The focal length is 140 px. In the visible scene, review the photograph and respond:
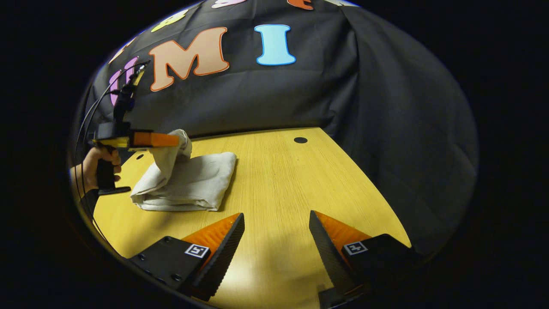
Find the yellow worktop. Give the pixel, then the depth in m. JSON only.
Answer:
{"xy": [296, 184], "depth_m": 0.341}

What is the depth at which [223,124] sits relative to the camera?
575 millimetres

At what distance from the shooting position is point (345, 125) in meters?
0.631

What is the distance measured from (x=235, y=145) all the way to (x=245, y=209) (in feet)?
1.088

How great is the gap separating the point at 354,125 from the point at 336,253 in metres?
0.729

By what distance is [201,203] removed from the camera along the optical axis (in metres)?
0.260

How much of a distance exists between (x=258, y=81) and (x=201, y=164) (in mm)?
424

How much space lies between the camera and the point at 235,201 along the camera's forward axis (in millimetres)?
302

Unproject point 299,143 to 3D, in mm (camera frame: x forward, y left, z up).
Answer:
(518, -94, 64)

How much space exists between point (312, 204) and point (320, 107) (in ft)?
1.626

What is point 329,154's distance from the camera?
445 millimetres

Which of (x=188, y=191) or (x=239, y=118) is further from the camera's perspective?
(x=239, y=118)

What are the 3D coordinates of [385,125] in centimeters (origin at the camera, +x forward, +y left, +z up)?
(46.6, -50.8, 16.6)

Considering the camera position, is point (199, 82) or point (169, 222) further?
point (199, 82)

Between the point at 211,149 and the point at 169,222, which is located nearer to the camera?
the point at 169,222

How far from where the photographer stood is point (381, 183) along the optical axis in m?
0.549

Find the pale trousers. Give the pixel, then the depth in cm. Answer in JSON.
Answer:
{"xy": [195, 182], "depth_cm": 31.5}

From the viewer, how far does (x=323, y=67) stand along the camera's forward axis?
1.493 ft

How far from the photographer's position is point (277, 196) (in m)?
0.311
